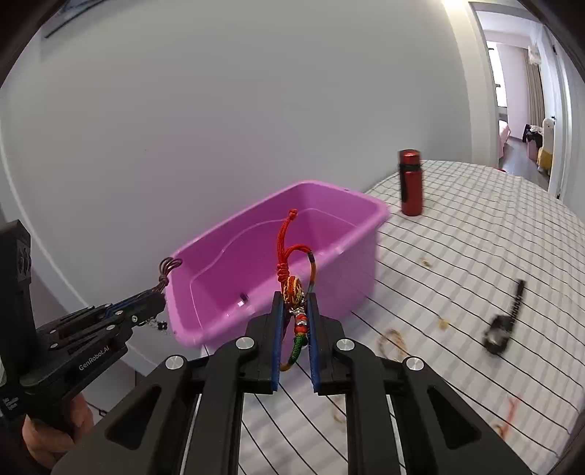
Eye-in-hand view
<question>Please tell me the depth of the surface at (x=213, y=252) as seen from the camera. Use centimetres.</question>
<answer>about 44.1 cm</answer>
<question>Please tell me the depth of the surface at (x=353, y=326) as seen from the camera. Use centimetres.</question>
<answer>about 38.7 cm</answer>
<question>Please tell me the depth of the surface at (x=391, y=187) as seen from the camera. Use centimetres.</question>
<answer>about 73.9 cm</answer>
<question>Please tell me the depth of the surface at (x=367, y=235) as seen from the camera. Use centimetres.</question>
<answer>about 29.6 cm</answer>
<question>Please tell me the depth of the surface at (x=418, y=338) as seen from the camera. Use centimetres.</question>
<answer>about 32.4 cm</answer>
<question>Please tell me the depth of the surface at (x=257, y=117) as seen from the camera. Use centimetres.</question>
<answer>about 46.1 cm</answer>
